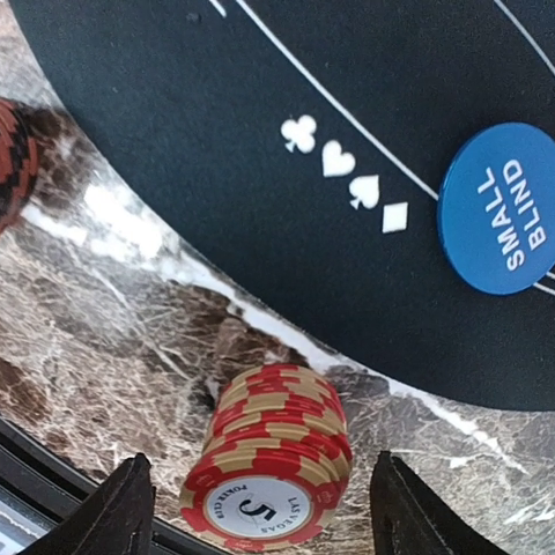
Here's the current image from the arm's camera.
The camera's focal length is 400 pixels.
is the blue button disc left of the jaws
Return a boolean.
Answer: False
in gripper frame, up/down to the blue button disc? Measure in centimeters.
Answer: Up: 6.6 centimetres.
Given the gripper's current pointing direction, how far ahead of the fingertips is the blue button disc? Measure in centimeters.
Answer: 3.0 centimetres.
